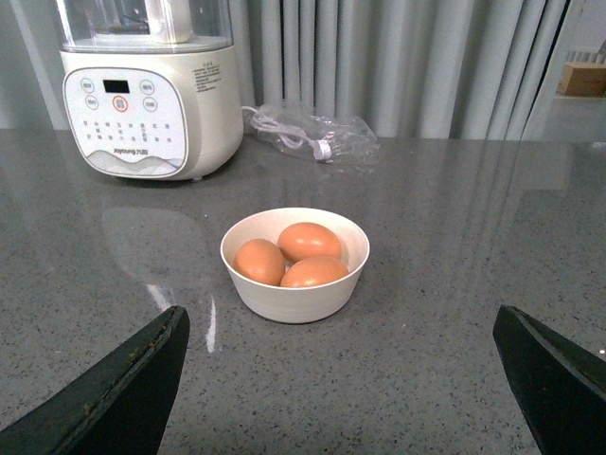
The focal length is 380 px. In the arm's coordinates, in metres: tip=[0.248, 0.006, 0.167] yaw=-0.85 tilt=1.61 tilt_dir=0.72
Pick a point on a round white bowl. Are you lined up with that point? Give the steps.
Round white bowl: pixel (294, 299)
Going straight down, the gripper lands: below the picture
Offset right in the picture ≈ -0.015 m
Offset up in the picture ≈ 0.133 m
Picture right, in the arm's axes = (cos(yaw), sin(yaw)) = (cos(-0.85), sin(-0.85)) = (0.660, -0.751)
Picture up, in the arm's axes = (-sin(yaw), cos(yaw)) = (0.751, 0.660)
Move = offset right × picture right + offset up × picture up = -0.015 × (0.660, -0.751) + 0.133 × (0.751, 0.660) = (0.090, 0.099) m
Target = tip + move = (0.248, 0.006) + (0.090, 0.099) = (0.338, 0.105) m
Distance to move = √(0.090² + 0.099²) = 0.134 m
Lined up (within 0.02 m)? 0.134 ≥ 0.02, so no
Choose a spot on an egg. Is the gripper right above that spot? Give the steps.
Egg: pixel (309, 240)
Going straight down, the gripper lands: below the picture
Offset right in the picture ≈ -0.005 m
Offset up in the picture ≈ 0.205 m
Picture right, in the arm's axes = (cos(yaw), sin(yaw)) = (cos(-0.85), sin(-0.85)) = (0.660, -0.751)
Picture up, in the arm's axes = (-sin(yaw), cos(yaw)) = (0.751, 0.660)
Move = offset right × picture right + offset up × picture up = -0.005 × (0.660, -0.751) + 0.205 × (0.751, 0.660) = (0.151, 0.139) m
Target = tip + move = (0.248, 0.006) + (0.151, 0.139) = (0.399, 0.145) m
Distance to move = √(0.151² + 0.139²) = 0.205 m
Lined up (within 0.02 m)? 0.205 ≥ 0.02, so no
